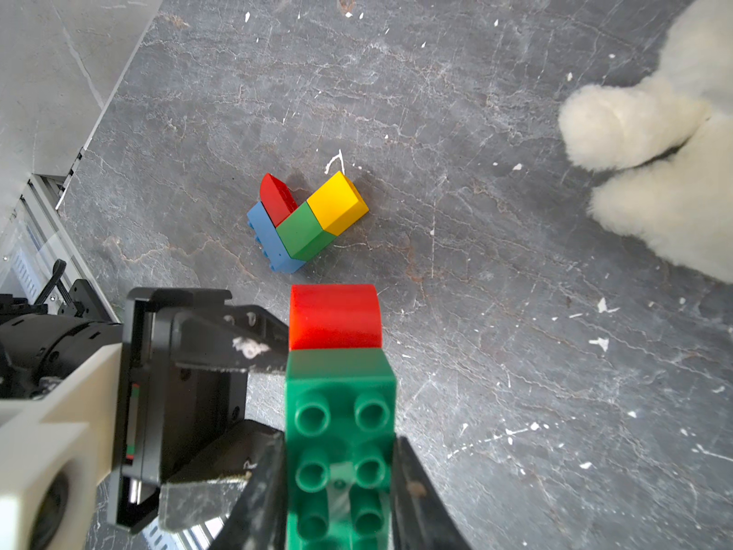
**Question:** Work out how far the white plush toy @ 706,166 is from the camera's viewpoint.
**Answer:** Around 0.173 m

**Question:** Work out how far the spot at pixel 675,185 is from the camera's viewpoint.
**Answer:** Around 0.184 m

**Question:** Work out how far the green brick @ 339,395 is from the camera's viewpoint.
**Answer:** Around 0.081 m

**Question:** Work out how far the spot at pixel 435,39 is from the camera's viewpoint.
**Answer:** Around 0.273 m

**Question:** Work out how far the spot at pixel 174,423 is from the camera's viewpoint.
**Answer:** Around 0.132 m

